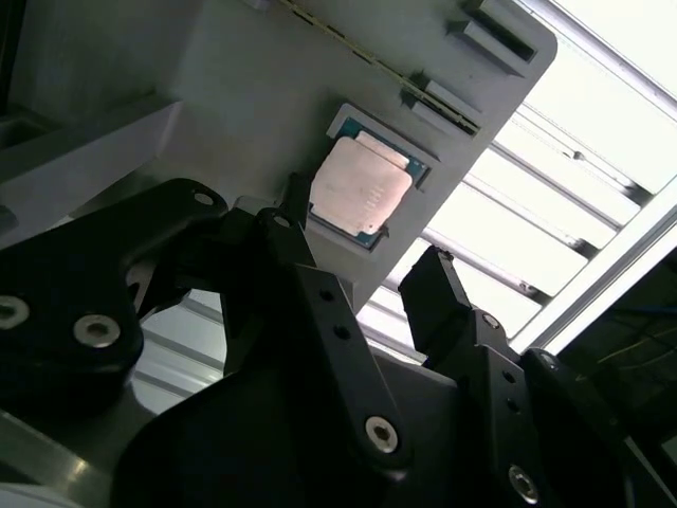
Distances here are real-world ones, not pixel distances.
Q1. Between the point at column 278, row 248 and the point at column 136, row 200, how far is it? Round it. Write numbers in words.
A1. Three centimetres

Q2. What's the z-distance of the point at column 346, row 203 from the camera? Round it. Write numbers in words.
A2. Twenty-one centimetres

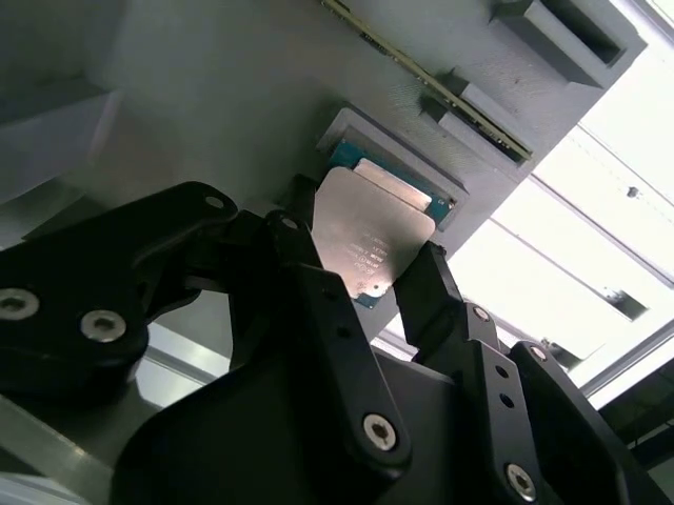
Q3. Between the point at column 642, row 334 and the point at column 576, row 144, how far is it? Round it. Write numbers in words.
A3. Eleven centimetres

Q4. What's the z-distance of the point at column 671, row 110 from the camera? Round it. Write numbers in words.
A4. Sixteen centimetres

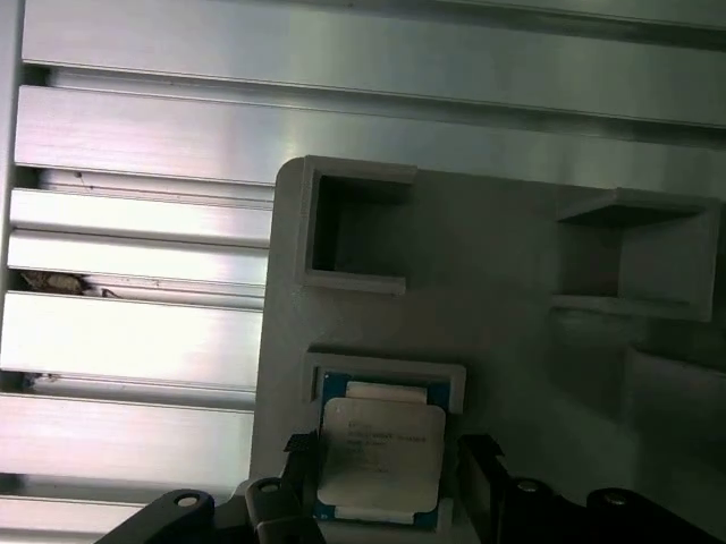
Q5. Between the point at column 653, row 351 and the point at column 399, row 504, how far is it? Round it. Write numbers in words.
A5. Eleven centimetres

Q6. What's the z-distance of the point at column 286, row 339 from the camera? Round it. Write numbers in words.
A6. Seventeen centimetres

